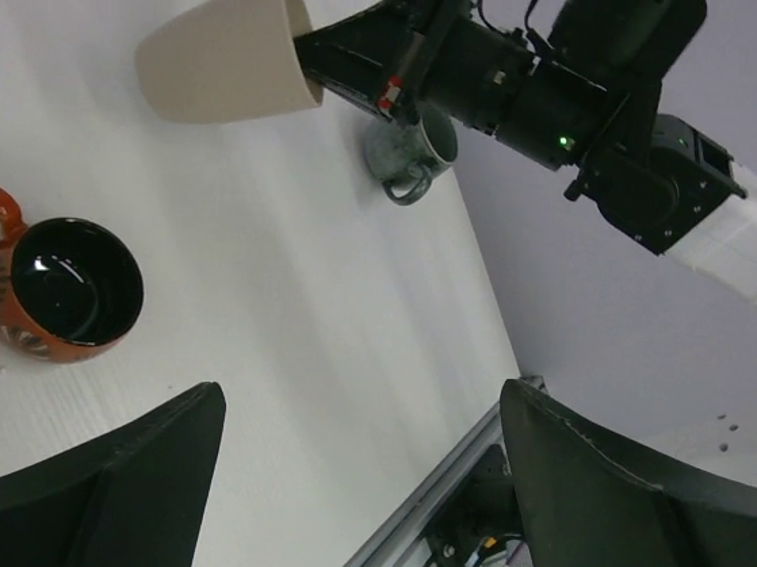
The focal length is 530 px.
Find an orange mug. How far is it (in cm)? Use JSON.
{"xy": [61, 287], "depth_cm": 32.1}
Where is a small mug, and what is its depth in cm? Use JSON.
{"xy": [408, 156], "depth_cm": 57.0}
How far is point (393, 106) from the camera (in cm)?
33.7
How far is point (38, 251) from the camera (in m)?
0.301
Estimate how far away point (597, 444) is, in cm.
9.4
